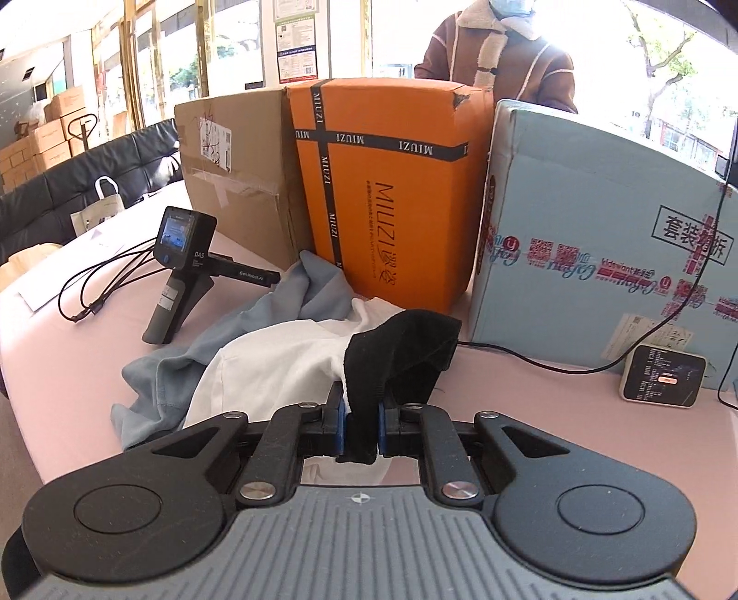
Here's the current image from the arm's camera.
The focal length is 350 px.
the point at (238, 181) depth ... 50.9 centimetres.
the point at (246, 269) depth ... 44.1 centimetres.
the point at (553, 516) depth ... 4.7 centimetres.
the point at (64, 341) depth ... 41.0 centimetres.
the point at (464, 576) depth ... 3.8 centimetres.
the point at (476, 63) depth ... 77.7 centimetres.
